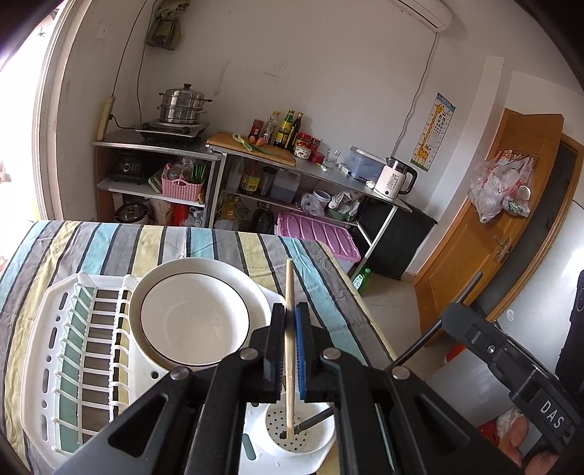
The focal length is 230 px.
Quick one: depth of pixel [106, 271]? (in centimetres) 26.8 centimeters
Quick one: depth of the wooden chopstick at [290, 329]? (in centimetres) 11.4 centimeters
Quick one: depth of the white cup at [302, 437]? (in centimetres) 18.4 centimeters
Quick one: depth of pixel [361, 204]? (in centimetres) 156.5 centimeters
